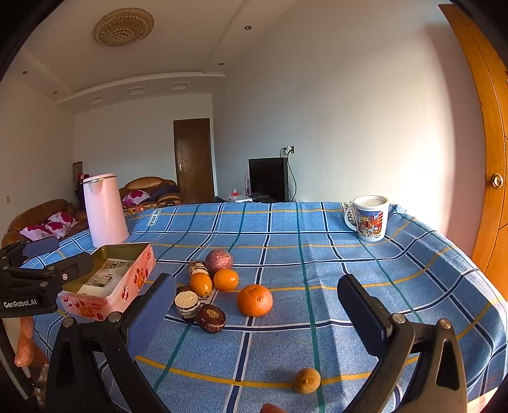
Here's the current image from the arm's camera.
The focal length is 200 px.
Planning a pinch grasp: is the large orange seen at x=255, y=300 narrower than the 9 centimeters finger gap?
Yes.
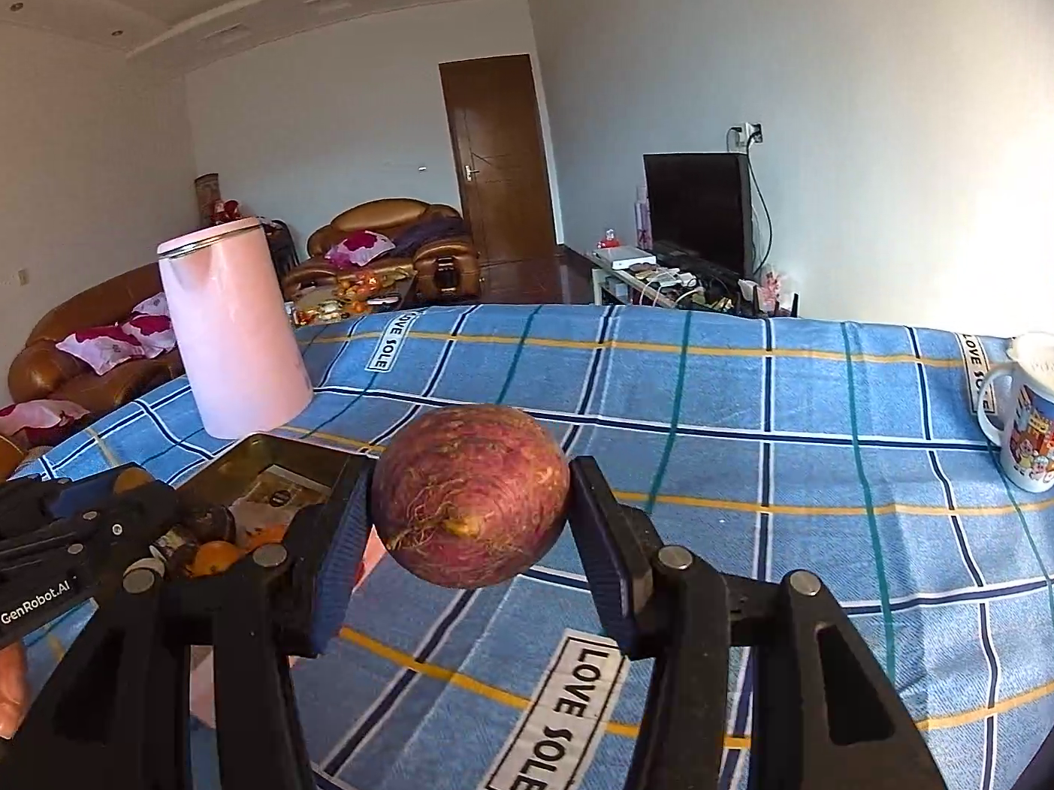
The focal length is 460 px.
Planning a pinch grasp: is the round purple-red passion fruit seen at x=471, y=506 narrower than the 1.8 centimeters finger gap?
No.
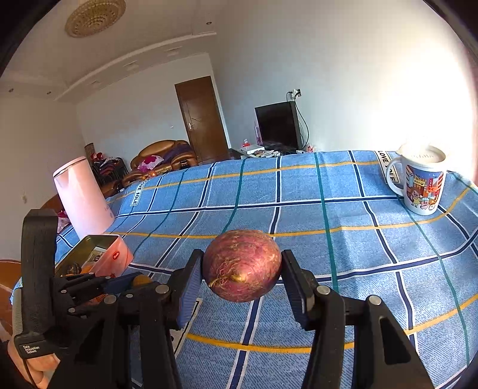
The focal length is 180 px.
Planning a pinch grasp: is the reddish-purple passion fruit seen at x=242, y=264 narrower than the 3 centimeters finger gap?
No.
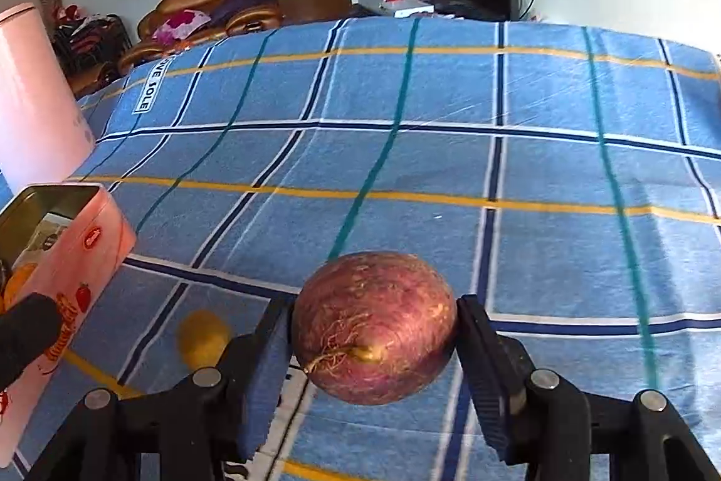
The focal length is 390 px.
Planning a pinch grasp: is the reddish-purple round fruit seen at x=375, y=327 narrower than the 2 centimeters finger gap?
No.
